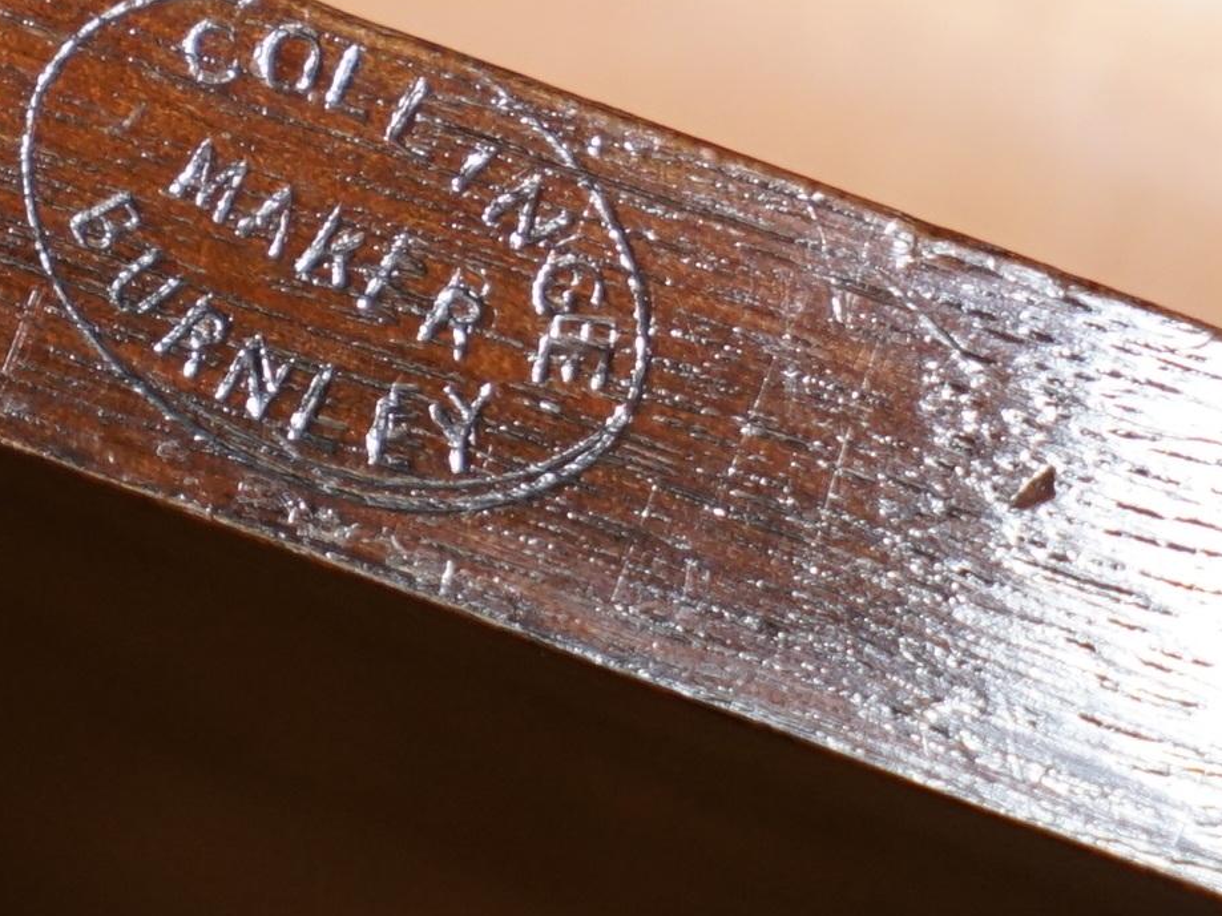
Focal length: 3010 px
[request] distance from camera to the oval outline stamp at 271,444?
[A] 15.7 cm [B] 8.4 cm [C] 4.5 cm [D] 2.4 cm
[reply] [B] 8.4 cm
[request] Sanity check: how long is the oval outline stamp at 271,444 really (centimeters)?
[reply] 1.9 cm
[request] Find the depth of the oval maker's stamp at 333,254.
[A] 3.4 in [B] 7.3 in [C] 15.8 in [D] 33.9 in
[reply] [A] 3.4 in
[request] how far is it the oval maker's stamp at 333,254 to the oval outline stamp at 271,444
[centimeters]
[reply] 0.6 cm
